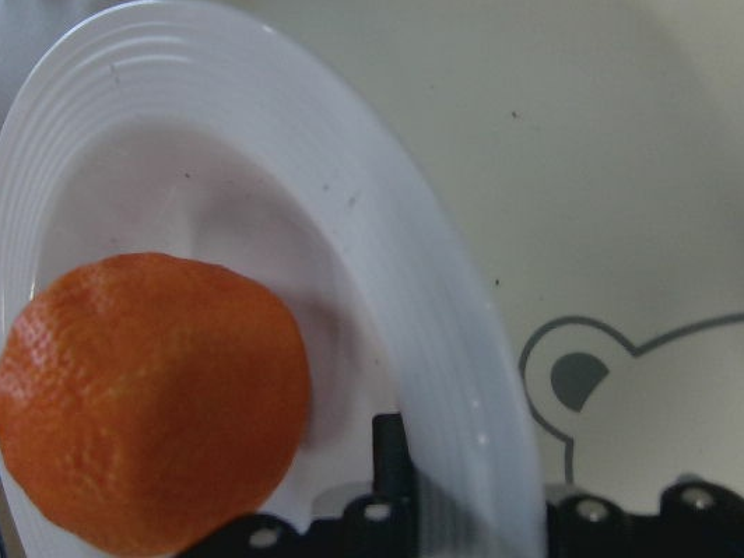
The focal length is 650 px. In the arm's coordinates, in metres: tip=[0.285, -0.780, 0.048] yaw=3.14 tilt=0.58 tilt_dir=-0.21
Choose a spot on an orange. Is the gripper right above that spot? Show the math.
Orange: at (150, 397)
Going straight down, the gripper lands at: (485, 412)
Error right in the picture ≈ -0.032 m
Error up in the picture ≈ 0.023 m
Picture right, in the arm's axes = (cos(yaw), sin(yaw)) = (cos(3.14), sin(3.14)) = (-1.000, 0.002)
Picture up, in the arm's axes = (-sin(yaw), cos(yaw)) = (-0.002, -1.000)
Move = error right * picture right + error up * picture up = -0.032 * (-1.000, 0.002) + 0.023 * (-0.002, -1.000) = (0.032, -0.023) m
Goal = tip + move = (0.285, -0.780) + (0.032, -0.023) = (0.317, -0.803) m
Length of the move = sqrt(0.032^2 + (-0.023)^2) = 0.039 m
Lined up (within 0.02 m)? 0.039 >= 0.02, so no
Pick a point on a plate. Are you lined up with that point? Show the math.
Plate: at (175, 127)
Going straight down, the gripper lands at: (485, 412)
Error right in the picture ≈ -0.045 m
Error up in the picture ≈ 0.082 m
Picture right, in the arm's axes = (cos(yaw), sin(yaw)) = (cos(3.14), sin(3.14)) = (-1.000, 0.002)
Picture up, in the arm's axes = (-sin(yaw), cos(yaw)) = (-0.002, -1.000)
Move = error right * picture right + error up * picture up = -0.045 * (-1.000, 0.002) + 0.082 * (-0.002, -1.000) = (0.045, -0.082) m
Goal = tip + move = (0.285, -0.780) + (0.045, -0.082) = (0.330, -0.862) m
Length of the move = sqrt(0.045^2 + (-0.082)^2) = 0.094 m
Lined up (within 0.02 m)? 0.094 >= 0.02, so no
